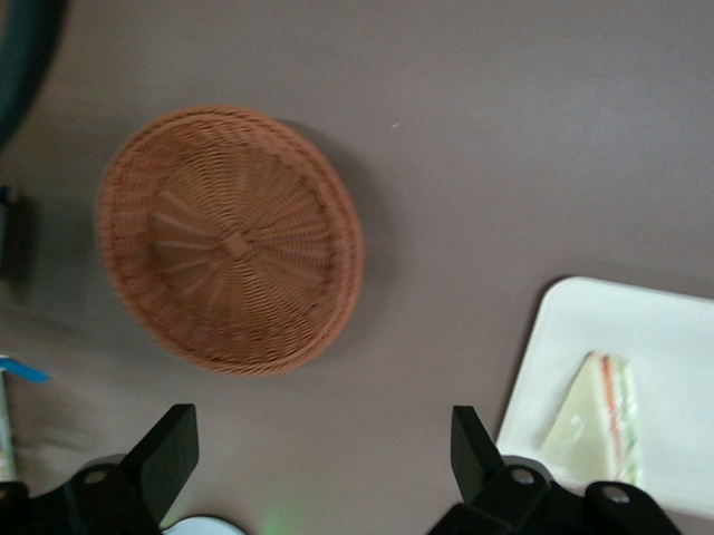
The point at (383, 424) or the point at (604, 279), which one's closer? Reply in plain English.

Pretty sure it's the point at (604, 279).

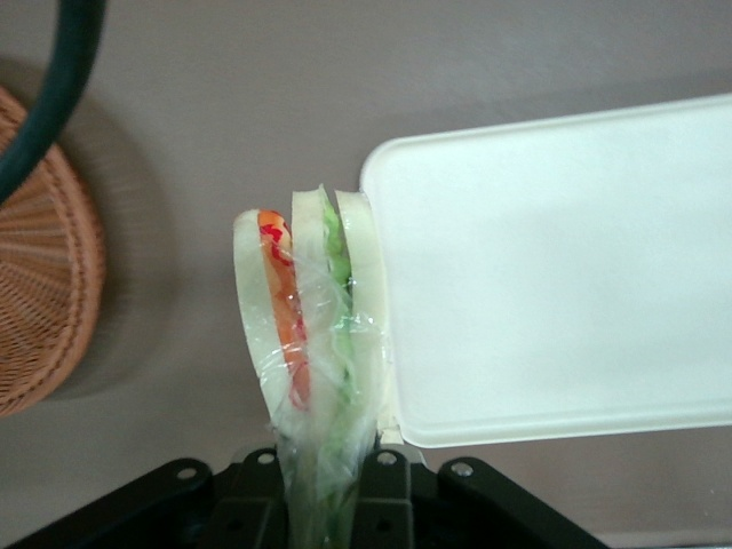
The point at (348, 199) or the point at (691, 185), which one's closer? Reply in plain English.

Pretty sure it's the point at (348, 199).

